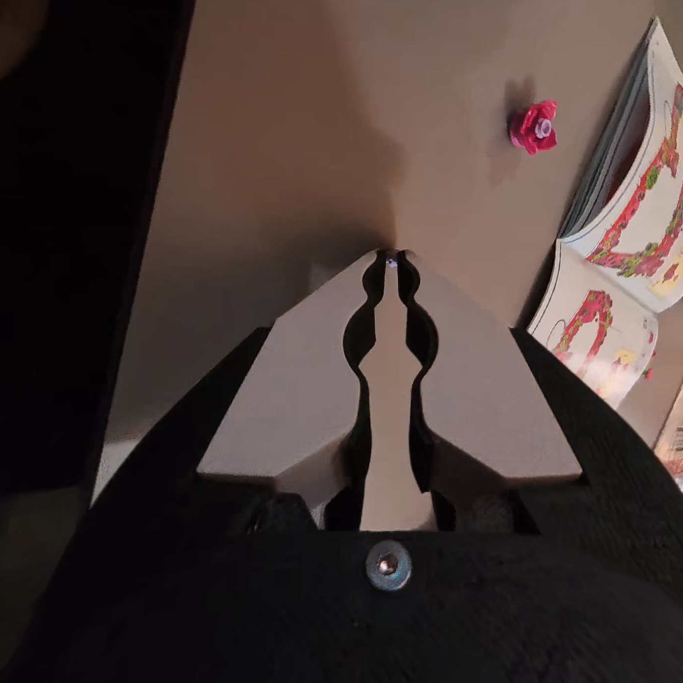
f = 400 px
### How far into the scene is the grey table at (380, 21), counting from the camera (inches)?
About 4.5in from the camera.

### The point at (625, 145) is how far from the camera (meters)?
About 0.181m from the camera.

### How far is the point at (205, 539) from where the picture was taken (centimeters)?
It's roughly 6.4cm from the lens.

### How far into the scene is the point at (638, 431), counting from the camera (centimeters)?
The depth is 37.1cm.

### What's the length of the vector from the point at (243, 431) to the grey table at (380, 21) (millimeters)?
The distance is about 129mm.

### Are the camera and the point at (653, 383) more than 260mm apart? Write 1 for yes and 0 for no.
1

